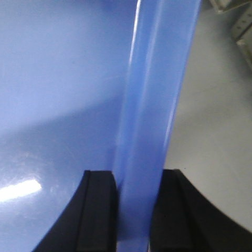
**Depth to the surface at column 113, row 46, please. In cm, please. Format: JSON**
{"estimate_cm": 14.9}

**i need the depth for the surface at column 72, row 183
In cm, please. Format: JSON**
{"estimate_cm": 15.7}

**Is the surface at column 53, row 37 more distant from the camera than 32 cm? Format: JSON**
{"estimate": false}

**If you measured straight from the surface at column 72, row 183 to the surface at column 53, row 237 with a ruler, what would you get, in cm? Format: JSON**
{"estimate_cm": 8.6}

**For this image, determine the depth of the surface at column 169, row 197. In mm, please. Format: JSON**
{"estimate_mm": 90}

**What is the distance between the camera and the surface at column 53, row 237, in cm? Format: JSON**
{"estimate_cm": 7.2}

